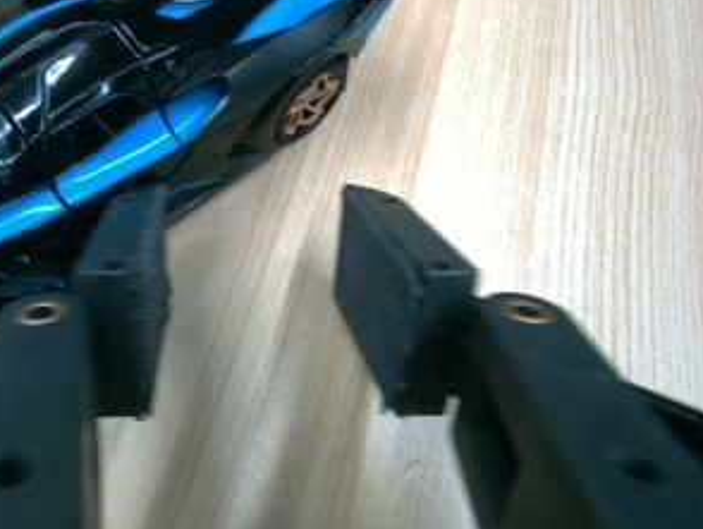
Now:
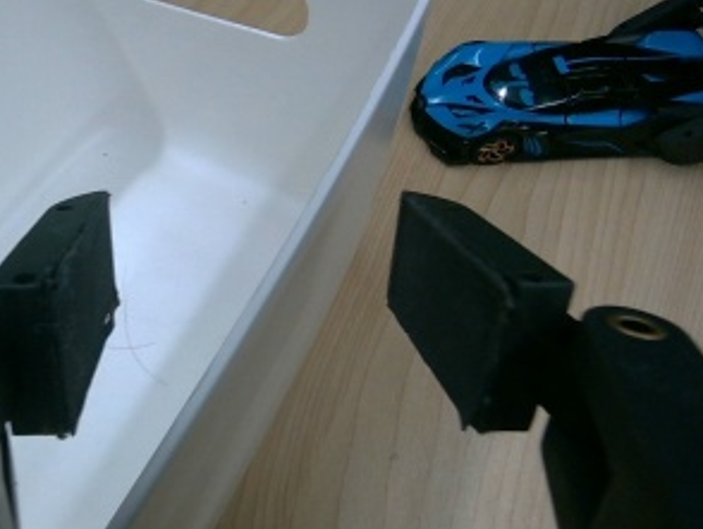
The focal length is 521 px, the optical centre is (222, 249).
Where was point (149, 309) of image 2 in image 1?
out of view
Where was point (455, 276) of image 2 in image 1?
on the gripper
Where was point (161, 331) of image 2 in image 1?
out of view
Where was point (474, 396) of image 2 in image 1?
on the gripper
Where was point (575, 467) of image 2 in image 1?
on the gripper
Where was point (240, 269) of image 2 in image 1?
out of view
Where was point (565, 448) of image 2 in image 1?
on the gripper
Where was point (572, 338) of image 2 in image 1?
on the gripper
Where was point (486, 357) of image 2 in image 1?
on the gripper
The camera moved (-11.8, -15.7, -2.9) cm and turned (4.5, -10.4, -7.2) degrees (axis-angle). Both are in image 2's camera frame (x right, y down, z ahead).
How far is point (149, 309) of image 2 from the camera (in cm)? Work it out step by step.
Same point in image 1: out of view, so can't triangulate
Estimated depth ≈ 23.6 cm
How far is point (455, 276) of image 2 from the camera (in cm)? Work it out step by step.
Same point in image 1: it moves with the camera, so can't triangulate
Estimated depth ≈ 8.7 cm
